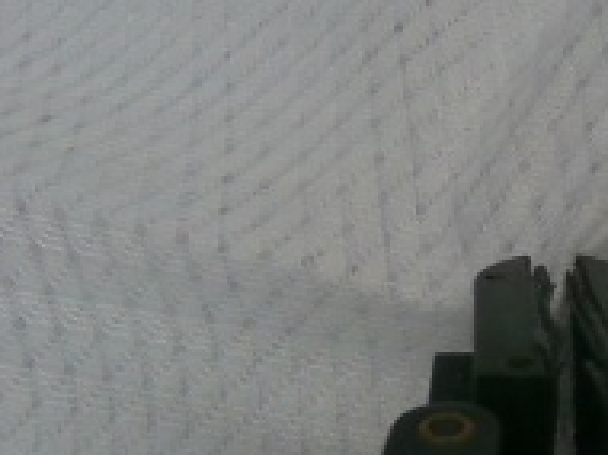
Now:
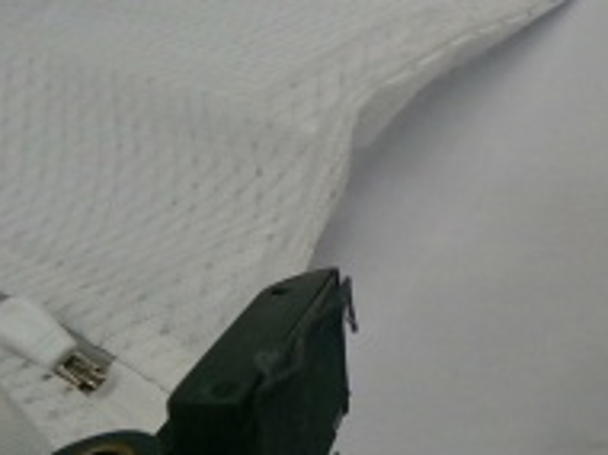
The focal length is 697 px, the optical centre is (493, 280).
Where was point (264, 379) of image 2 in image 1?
on the gripper
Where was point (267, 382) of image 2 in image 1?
on the gripper
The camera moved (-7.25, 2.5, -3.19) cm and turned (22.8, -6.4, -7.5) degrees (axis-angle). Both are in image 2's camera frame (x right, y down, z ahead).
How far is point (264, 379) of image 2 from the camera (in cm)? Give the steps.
Match in image 1: it moves with the camera, so can't triangulate
Estimated depth ~ 7.2 cm
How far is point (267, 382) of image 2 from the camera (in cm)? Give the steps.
Match in image 1: it moves with the camera, so can't triangulate
Estimated depth ~ 7.2 cm
